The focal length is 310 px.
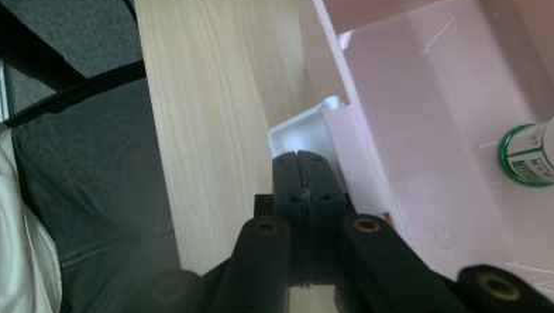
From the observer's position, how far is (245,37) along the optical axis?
23.8 centimetres

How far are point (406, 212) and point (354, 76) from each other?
0.327 feet

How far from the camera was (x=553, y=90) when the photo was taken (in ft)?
0.656

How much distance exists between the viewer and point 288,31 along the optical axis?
234 millimetres

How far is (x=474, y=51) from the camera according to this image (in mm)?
211

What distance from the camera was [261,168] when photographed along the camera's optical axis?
0.222 metres

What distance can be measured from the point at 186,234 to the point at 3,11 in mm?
345

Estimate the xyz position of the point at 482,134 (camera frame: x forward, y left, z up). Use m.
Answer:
(0.202, -0.135, 0.014)

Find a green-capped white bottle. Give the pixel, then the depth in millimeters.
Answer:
(539,154), 162 millimeters

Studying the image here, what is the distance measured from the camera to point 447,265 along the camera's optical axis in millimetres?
195

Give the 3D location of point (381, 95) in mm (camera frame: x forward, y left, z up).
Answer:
(215, -73, 43)

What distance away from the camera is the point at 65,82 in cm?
45.6

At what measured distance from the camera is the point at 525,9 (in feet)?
0.692

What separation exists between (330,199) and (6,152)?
0.366 metres

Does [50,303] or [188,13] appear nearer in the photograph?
[188,13]

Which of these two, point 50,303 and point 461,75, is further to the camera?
point 50,303

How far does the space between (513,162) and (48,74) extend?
54.2cm

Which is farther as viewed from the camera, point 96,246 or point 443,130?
point 96,246

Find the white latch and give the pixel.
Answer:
(302, 134)
